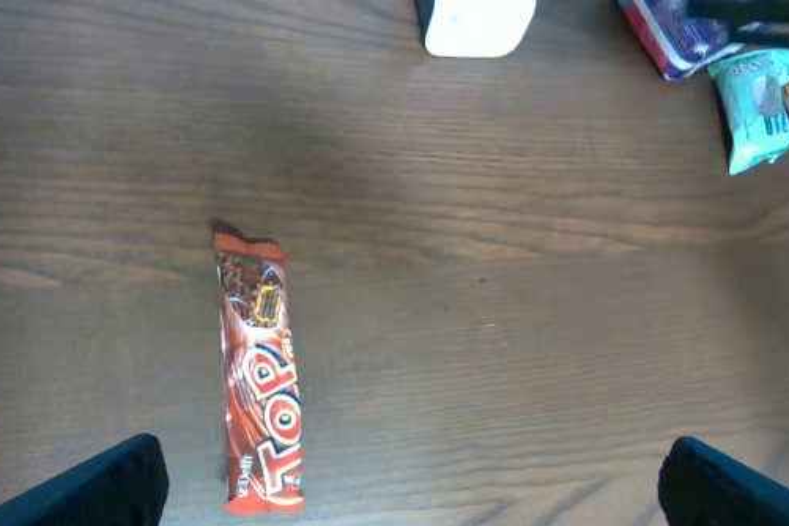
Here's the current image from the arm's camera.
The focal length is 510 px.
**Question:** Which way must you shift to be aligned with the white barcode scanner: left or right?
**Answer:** right

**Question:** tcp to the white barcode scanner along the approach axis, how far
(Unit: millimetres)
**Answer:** 401

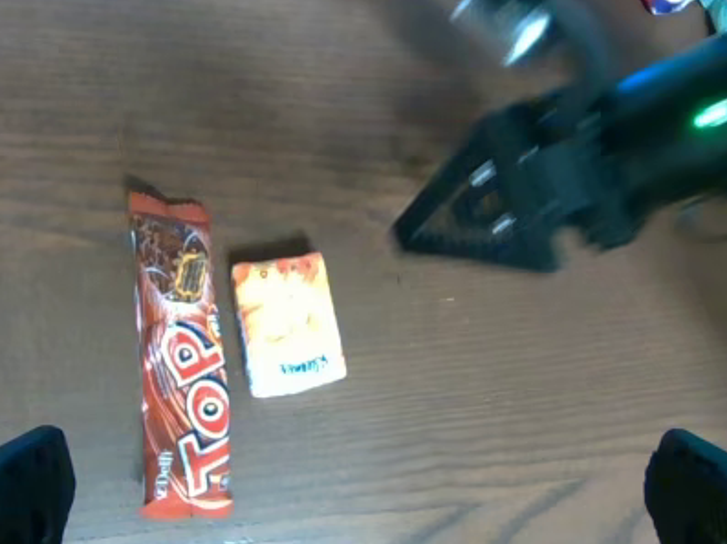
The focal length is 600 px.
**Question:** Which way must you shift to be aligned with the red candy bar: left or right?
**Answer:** left

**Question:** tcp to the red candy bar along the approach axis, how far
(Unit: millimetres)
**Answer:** 192

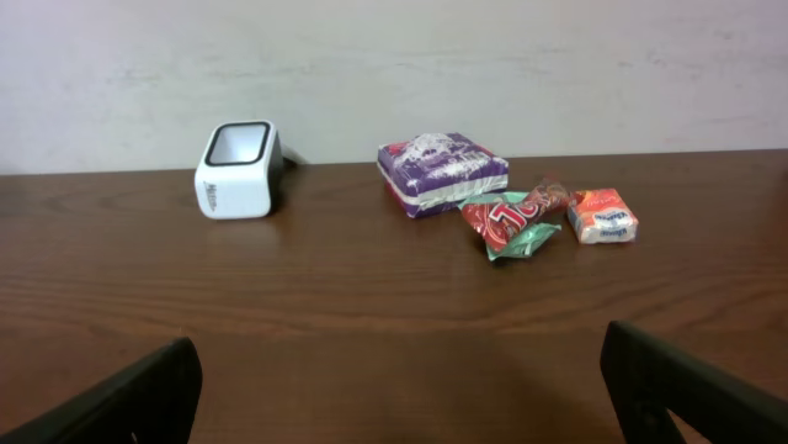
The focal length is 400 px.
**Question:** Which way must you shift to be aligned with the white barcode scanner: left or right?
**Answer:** left

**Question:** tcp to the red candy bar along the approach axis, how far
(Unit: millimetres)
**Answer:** 247

